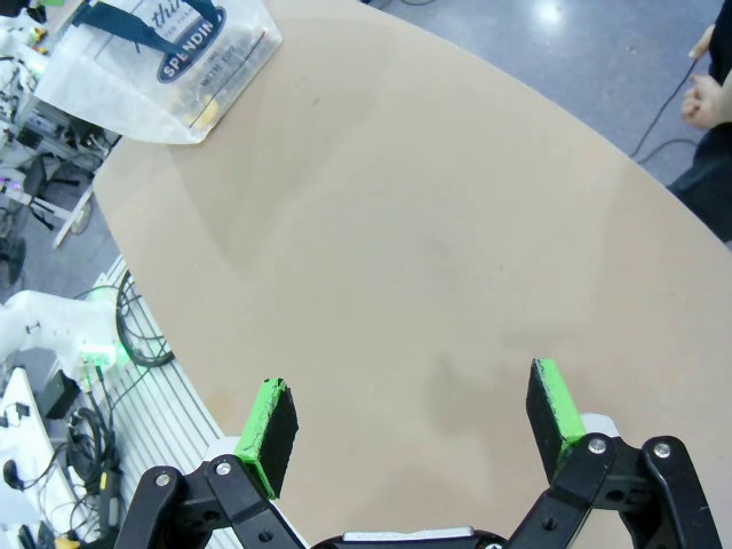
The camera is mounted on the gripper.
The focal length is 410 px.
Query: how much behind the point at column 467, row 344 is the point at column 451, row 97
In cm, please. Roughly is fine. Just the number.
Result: 7
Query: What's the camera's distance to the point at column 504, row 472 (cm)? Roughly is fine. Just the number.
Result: 39
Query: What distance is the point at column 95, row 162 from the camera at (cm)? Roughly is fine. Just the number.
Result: 189
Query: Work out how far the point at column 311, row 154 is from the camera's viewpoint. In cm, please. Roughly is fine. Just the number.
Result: 55
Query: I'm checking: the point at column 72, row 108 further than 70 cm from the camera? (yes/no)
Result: No
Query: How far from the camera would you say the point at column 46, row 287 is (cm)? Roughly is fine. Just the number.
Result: 195
